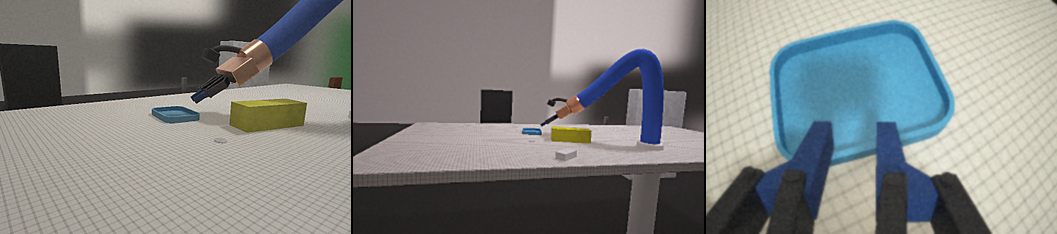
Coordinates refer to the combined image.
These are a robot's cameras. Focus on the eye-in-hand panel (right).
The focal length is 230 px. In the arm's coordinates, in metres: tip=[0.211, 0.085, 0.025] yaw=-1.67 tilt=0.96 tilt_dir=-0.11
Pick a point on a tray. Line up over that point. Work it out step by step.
Tray: pixel (859, 89)
Where the gripper would land if lowered vertically: (858, 151)
Gap right in the image ~ -0.001 m
Gap up in the image ~ 0.043 m
Image right, in the arm's axes = (cos(yaw), sin(yaw)) = (cos(-1.67), sin(-1.67)) = (-0.099, -0.995)
Image up, in the arm's axes = (-sin(yaw), cos(yaw)) = (0.995, -0.099)
Move = gap right * image right + gap up * image up = -0.001 * (-0.099, -0.995) + 0.043 * (0.995, -0.099) = (0.043, -0.003) m
New position = tip + move = (0.211, 0.085) + (0.043, -0.003) = (0.254, 0.082) m
Length of the move = sqrt(0.043**2 + (-0.003)**2) = 0.043 m
Already lined up (within 0.02 m)? 0.043 >= 0.02, so no
